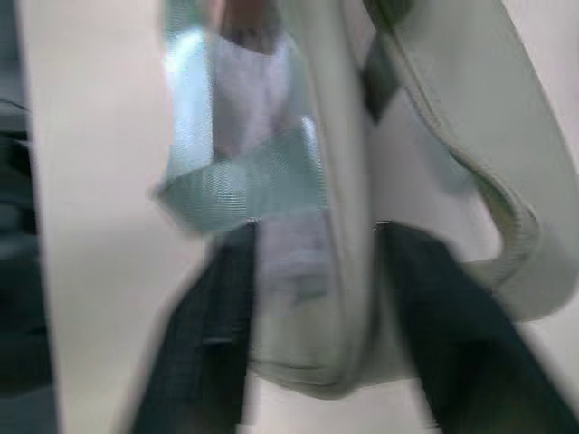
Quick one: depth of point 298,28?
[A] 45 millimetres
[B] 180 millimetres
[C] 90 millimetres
C
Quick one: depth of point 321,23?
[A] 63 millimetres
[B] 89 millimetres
B
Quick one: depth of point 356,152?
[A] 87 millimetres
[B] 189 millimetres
A
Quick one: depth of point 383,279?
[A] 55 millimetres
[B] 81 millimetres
B
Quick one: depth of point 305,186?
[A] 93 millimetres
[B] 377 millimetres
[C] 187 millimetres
A
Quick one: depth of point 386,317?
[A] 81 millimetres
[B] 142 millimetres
A
